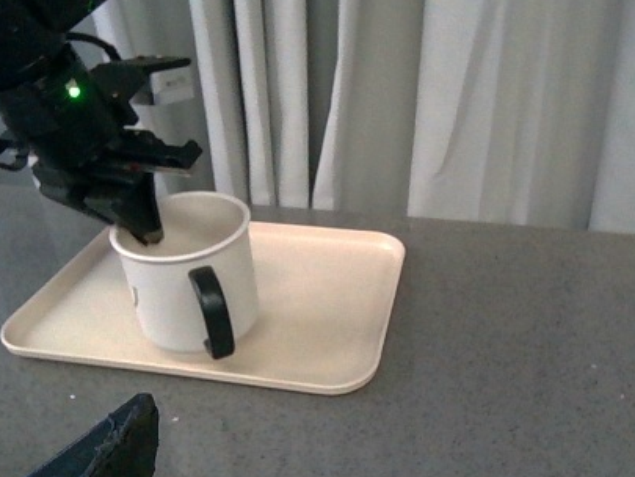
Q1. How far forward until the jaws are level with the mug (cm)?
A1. About 28.2 cm.

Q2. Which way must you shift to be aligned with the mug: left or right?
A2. Left.

